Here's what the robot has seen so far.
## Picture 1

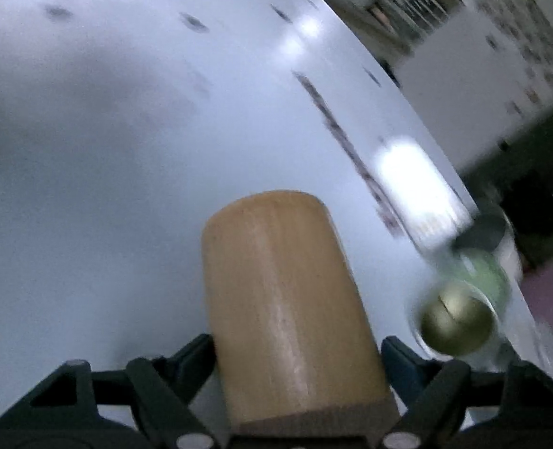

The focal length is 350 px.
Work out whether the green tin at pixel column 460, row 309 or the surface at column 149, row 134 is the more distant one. The green tin at pixel column 460, row 309
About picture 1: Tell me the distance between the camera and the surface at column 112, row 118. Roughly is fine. 20 centimeters
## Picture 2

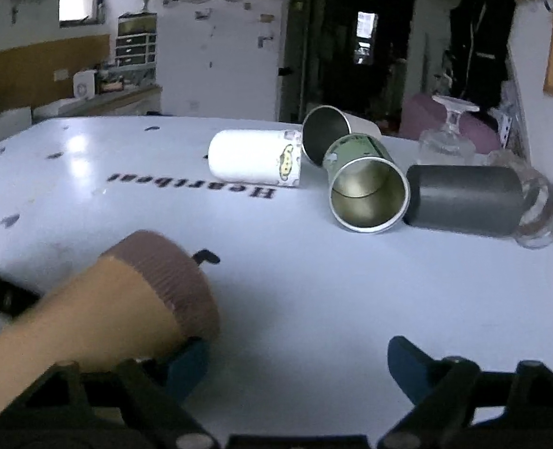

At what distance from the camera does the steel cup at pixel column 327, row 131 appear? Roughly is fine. 43 centimeters
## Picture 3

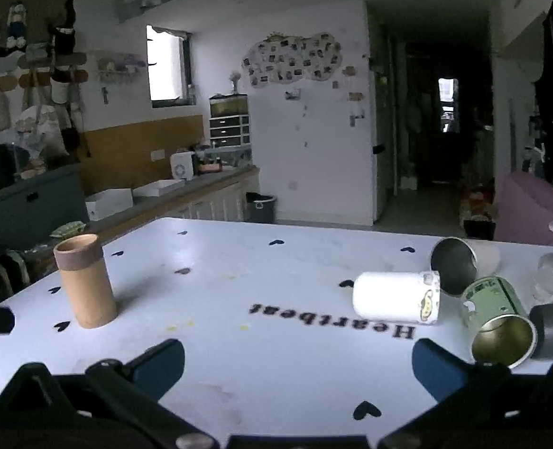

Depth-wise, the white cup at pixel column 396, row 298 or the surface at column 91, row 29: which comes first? The white cup at pixel column 396, row 298
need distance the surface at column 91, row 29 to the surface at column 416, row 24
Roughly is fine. 288 centimeters
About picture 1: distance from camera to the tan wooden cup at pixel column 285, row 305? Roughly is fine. 12 centimeters
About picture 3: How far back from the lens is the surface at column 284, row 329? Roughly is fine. 41 centimeters
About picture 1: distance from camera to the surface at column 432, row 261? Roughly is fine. 34 centimeters
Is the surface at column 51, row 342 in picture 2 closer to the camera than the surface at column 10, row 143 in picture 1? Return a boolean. True
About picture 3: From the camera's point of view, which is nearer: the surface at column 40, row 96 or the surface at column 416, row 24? The surface at column 40, row 96
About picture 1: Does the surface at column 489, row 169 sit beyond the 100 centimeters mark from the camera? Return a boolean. True
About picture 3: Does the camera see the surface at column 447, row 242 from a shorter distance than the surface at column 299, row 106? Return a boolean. True
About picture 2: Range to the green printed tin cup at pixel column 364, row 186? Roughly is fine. 31 centimeters
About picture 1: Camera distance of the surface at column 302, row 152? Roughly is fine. 30 centimeters
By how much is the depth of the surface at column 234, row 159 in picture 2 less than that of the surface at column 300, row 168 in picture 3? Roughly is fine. 269 centimeters
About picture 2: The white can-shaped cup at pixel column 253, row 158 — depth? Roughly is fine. 36 centimeters
